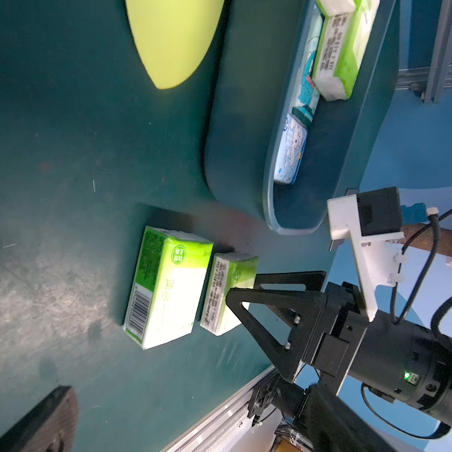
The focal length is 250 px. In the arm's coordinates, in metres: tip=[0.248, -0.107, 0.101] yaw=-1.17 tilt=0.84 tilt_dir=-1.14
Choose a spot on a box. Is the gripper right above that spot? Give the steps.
Box: at (174, 256)
Where the gripper would land: (79, 285)
Gap right in the picture ≈ 0.052 m
Gap up in the picture ≈ 0.007 m
Picture right, in the arm's axes = (cos(yaw), sin(yaw)) = (cos(-1.17), sin(-1.17)) = (0.390, -0.921)
Picture up, in the arm's axes = (-sin(yaw), cos(yaw)) = (0.921, 0.390)
Move = gap right × picture right + gap up × picture up = 0.052 × (0.390, -0.921) + 0.007 × (0.921, 0.390) = (0.027, -0.045) m
Target = tip + move = (0.248, -0.107) + (0.027, -0.045) = (0.275, -0.152) m
Distance to move = √(0.027² + (-0.045)²) = 0.052 m
Lined up (within 0.02 m)? 0.052 ≥ 0.02, so no
